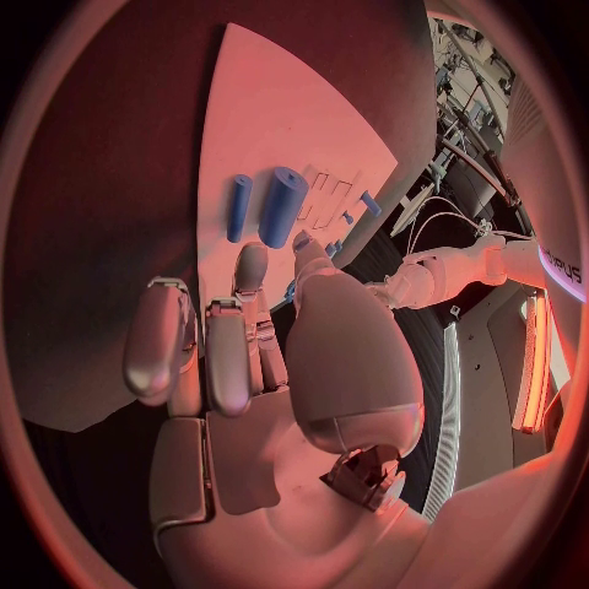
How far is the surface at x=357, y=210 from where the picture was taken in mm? 320 millimetres
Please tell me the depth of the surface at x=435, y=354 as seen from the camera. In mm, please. 1618 millimetres
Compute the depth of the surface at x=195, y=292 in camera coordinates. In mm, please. 180 millimetres
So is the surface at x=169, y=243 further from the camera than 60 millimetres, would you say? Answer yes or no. yes
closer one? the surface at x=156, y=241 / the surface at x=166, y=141 the surface at x=166, y=141
